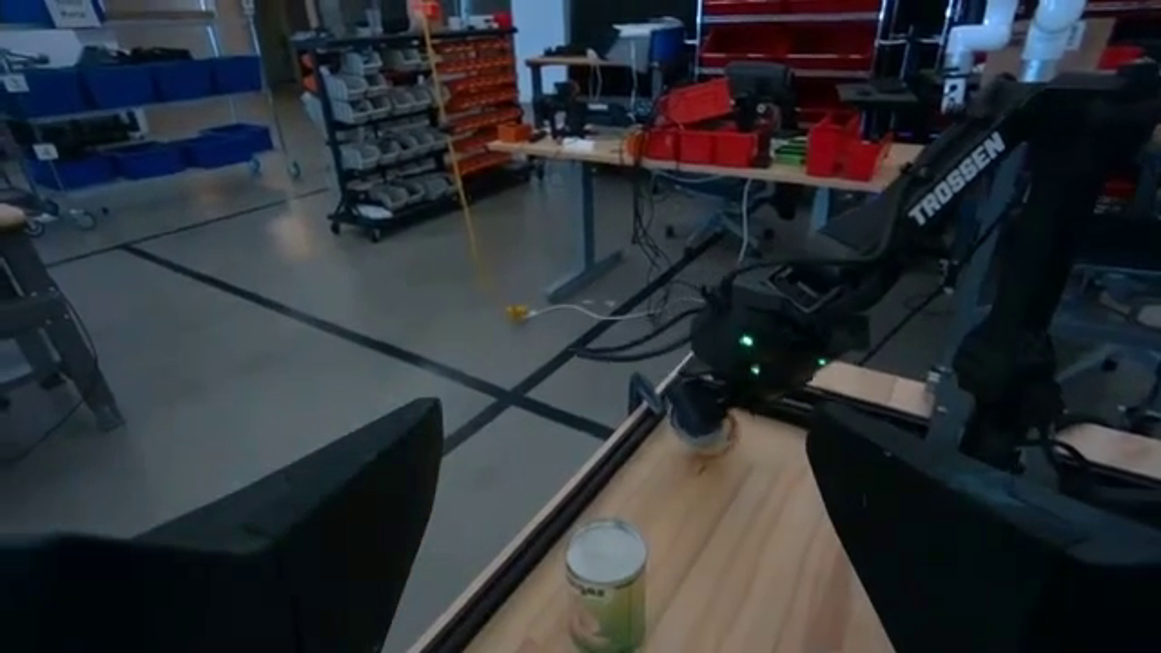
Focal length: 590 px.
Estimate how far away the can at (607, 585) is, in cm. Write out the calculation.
Actual size ≈ 5.9 cm
Opposite edges: (570, 585), (644, 585)
Size in the image = 644 - 570 = 74 px
Distance = focal length * actual size / size in the image = 590 * 5.9 / 74 = 47.0 cm
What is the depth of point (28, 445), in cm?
208.3
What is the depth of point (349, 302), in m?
3.077
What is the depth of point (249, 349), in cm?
267.8
